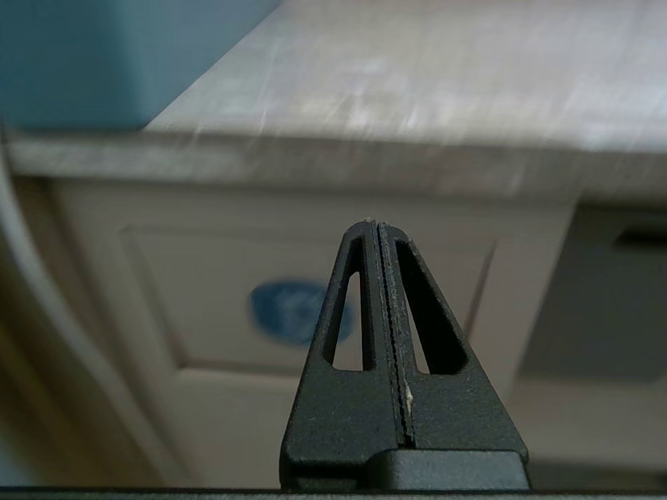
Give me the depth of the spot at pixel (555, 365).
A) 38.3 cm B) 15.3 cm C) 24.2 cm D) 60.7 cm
D
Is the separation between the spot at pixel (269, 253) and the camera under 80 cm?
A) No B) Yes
B
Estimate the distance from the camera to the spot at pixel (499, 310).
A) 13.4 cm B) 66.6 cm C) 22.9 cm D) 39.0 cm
D
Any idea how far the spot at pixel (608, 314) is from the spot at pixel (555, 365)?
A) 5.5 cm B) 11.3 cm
B
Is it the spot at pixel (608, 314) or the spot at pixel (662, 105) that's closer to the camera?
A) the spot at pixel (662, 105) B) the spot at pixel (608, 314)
A
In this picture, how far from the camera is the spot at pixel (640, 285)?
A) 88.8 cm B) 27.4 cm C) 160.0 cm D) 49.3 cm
D
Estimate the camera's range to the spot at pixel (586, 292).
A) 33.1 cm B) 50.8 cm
B
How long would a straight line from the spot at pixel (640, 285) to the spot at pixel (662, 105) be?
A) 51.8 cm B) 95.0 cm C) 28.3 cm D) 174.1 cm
C
